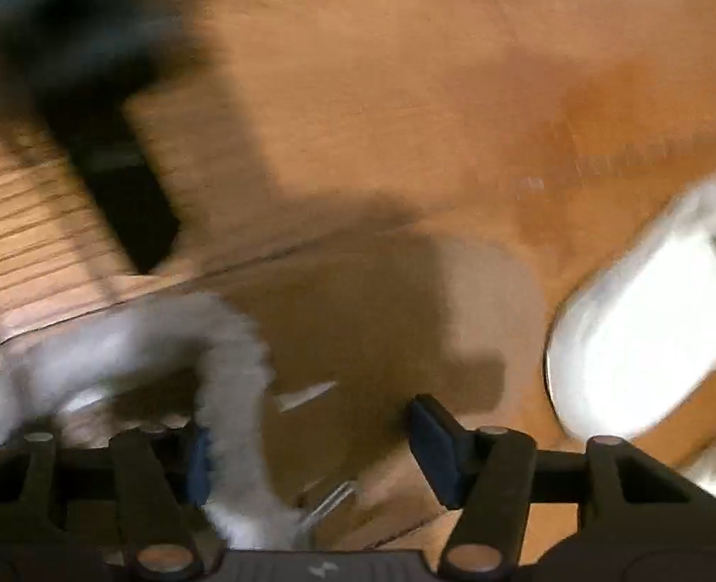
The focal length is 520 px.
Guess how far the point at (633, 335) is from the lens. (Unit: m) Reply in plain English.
The point at (633, 335) lies at roughly 0.258m from the camera.

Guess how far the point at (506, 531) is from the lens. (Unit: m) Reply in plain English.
The point at (506, 531) lies at roughly 0.064m from the camera.

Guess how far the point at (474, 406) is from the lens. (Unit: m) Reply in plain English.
The point at (474, 406) lies at roughly 0.247m from the camera.

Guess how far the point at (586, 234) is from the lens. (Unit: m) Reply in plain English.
The point at (586, 234) lies at roughly 0.283m from the camera.

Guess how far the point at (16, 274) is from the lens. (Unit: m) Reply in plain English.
The point at (16, 274) lies at roughly 0.179m from the camera.

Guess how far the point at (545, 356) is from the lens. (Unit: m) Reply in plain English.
The point at (545, 356) lies at roughly 0.265m from the camera.

